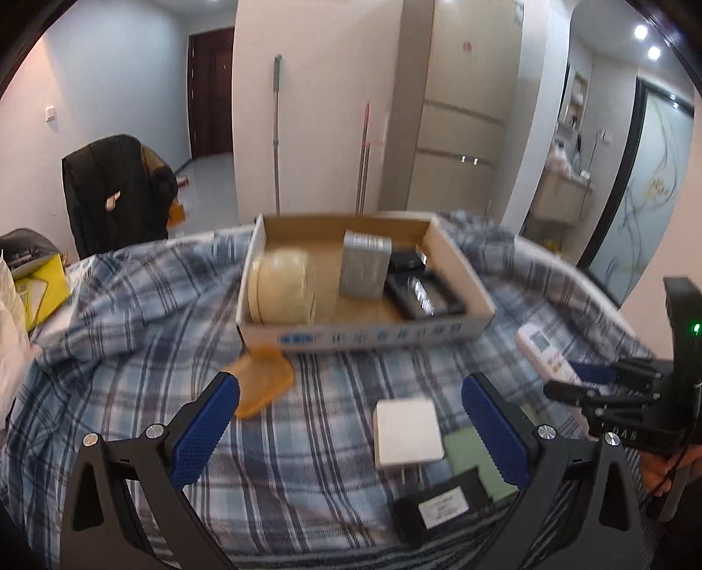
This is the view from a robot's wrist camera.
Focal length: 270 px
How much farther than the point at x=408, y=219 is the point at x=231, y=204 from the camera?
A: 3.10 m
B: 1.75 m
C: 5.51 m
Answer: B
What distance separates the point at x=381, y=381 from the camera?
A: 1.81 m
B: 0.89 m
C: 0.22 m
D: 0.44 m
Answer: C
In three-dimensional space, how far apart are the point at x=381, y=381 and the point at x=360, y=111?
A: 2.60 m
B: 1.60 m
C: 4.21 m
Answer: B
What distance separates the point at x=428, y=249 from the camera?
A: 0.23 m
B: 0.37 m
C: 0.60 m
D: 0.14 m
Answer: B
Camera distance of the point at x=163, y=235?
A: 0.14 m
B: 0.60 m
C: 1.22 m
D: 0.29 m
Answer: C
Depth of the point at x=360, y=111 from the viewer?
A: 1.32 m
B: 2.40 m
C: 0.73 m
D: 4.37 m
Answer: A
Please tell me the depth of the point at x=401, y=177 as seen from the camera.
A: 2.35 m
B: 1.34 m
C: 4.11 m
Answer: B
